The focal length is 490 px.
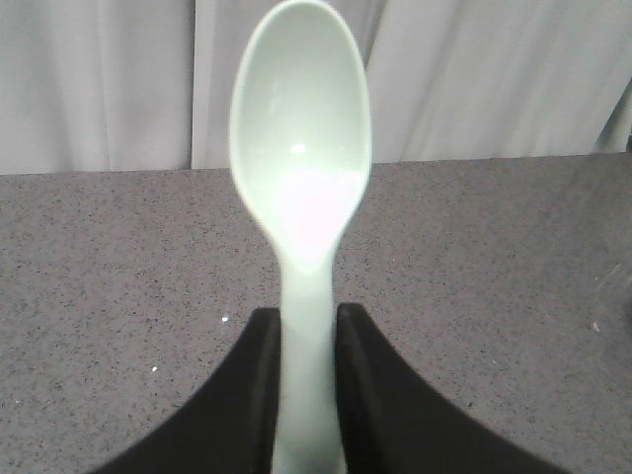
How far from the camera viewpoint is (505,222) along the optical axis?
27.47 inches

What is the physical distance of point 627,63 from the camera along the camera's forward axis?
29.61 inches

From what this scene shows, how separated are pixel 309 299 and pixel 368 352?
0.03 meters

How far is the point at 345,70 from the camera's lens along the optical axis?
14.3cm

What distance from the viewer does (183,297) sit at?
0.52m

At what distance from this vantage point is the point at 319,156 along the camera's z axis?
0.500ft

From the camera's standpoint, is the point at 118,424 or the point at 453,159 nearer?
the point at 118,424

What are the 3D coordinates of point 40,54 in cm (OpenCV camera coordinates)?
(-29.0, -18.0, 53.6)

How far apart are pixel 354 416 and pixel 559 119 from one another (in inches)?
33.79

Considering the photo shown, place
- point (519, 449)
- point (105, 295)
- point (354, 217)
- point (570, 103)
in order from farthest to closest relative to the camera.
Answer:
point (570, 103) > point (354, 217) > point (105, 295) > point (519, 449)

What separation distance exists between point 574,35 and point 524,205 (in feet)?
0.84

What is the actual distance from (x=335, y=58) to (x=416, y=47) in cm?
53.2

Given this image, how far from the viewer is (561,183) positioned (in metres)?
0.80

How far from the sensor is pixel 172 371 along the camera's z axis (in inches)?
17.87

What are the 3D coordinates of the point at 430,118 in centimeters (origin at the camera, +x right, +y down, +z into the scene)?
(19.2, -15.3, 75.0)

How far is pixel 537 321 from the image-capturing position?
1.869ft

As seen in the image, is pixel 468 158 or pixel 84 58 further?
pixel 468 158

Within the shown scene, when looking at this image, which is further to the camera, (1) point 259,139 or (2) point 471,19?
(2) point 471,19

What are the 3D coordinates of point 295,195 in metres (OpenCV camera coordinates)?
(-0.003, -0.007, 0.144)

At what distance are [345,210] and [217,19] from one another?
0.46 meters

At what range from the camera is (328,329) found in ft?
0.39

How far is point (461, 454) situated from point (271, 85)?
0.373 ft

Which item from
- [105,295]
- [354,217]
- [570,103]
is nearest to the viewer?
[105,295]
